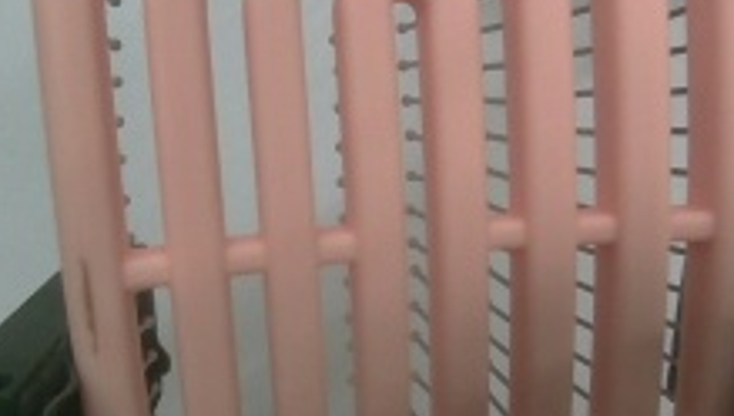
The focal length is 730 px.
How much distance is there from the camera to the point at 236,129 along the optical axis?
0.190m

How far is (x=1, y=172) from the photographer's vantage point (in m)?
0.175

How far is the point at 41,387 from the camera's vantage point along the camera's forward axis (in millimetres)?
69

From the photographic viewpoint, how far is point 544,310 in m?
0.074

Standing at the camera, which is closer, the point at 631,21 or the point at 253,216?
the point at 631,21

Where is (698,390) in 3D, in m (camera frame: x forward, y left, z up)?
(0.080, -0.036, -0.020)

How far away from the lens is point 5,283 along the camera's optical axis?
0.544ft

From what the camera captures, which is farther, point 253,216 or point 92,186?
point 253,216

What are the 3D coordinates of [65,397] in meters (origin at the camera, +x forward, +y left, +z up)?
(0.071, 0.030, -0.019)

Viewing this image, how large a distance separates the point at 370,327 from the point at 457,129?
0.071 feet

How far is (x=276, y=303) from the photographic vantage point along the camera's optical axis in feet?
0.237

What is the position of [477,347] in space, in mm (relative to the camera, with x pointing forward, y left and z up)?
(75, -11, -14)

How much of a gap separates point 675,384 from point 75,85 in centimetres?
7.2

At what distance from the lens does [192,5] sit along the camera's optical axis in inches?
2.81

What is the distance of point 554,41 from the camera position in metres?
0.073

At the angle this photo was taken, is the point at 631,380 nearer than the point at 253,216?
Yes

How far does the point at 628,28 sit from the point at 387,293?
1.38 inches

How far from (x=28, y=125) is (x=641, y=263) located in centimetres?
15.7

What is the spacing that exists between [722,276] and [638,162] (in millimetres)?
16

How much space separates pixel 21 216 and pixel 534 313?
0.461ft

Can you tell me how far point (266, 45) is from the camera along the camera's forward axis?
7.1cm
